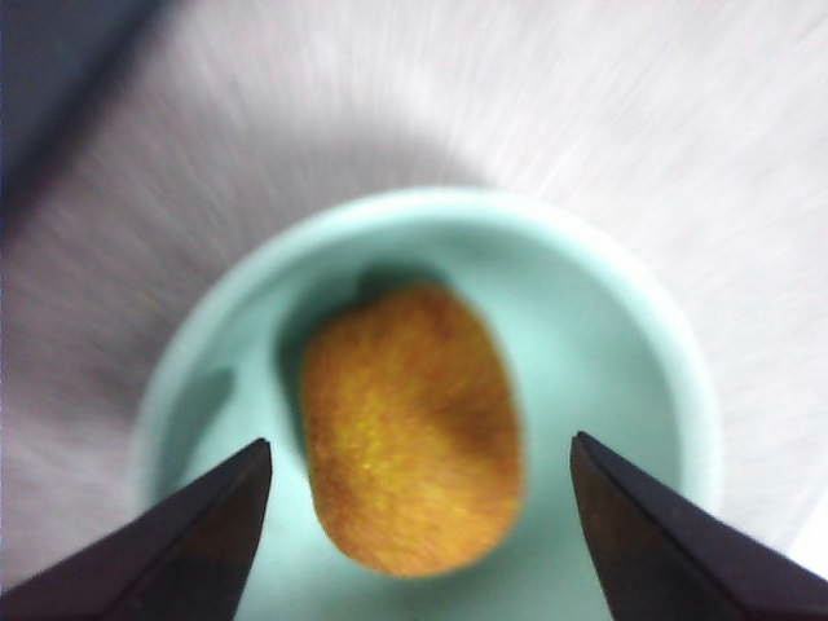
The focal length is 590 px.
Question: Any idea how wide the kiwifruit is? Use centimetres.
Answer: Around 5.2 cm.

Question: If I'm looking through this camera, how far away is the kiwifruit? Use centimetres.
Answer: Around 12.9 cm.

